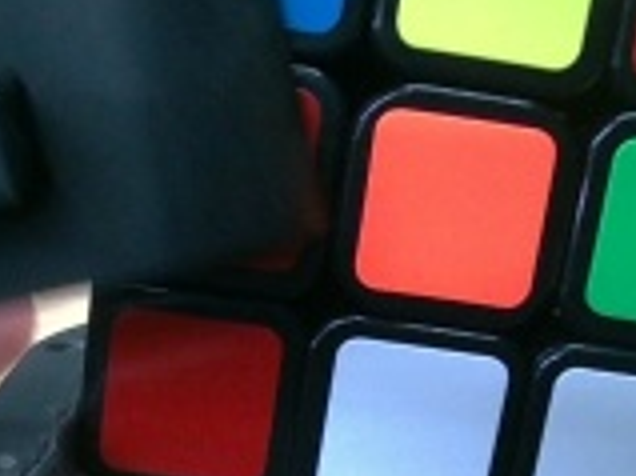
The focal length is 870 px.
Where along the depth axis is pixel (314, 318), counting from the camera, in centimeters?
7.4 centimeters.
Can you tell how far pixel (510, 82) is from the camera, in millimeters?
70 millimeters, roughly.
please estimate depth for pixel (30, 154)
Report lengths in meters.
That's 0.057 meters.
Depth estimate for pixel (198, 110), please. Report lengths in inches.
I'd say 2.3 inches.
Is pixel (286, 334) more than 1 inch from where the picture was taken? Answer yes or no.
Yes.
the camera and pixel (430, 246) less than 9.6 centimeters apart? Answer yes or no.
Yes.
